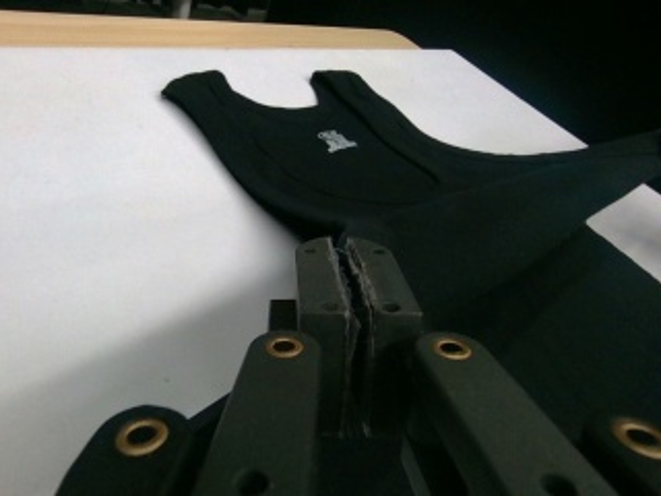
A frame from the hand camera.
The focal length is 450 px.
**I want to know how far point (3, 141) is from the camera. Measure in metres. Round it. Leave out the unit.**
0.22

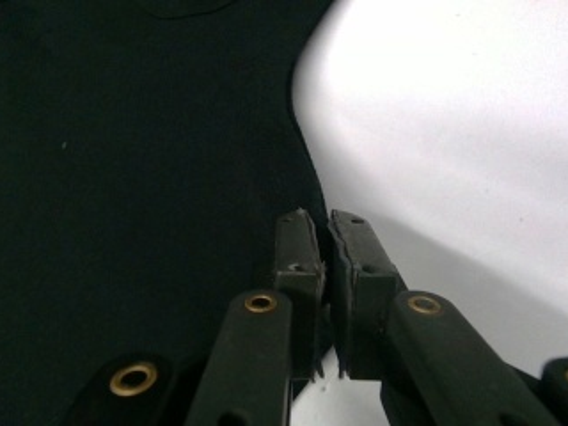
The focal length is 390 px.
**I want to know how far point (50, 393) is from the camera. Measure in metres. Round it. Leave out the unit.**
0.13

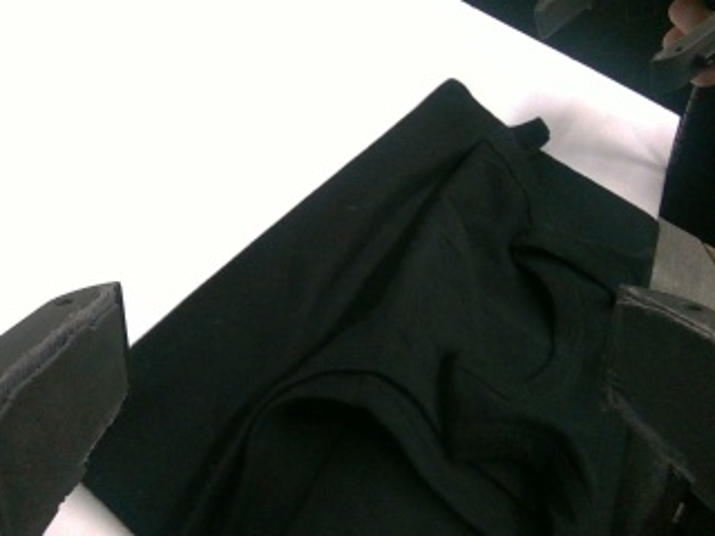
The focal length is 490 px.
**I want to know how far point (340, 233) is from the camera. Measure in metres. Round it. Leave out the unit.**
0.27

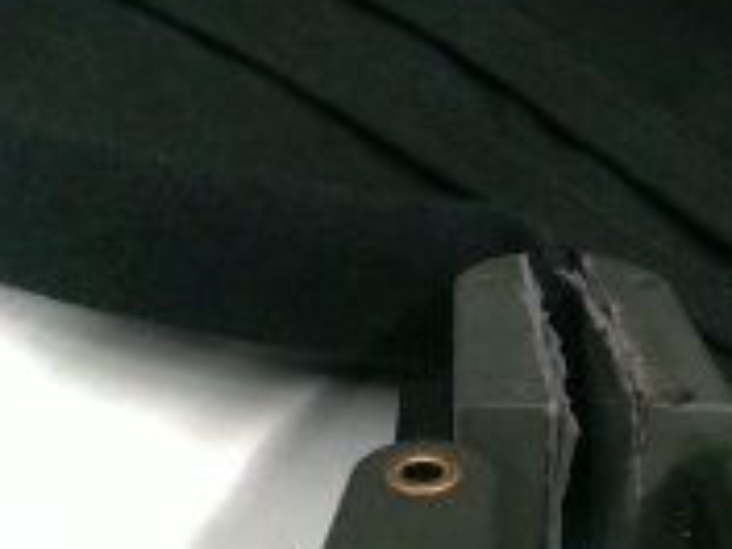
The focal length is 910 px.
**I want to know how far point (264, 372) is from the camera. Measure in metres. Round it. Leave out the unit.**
0.12

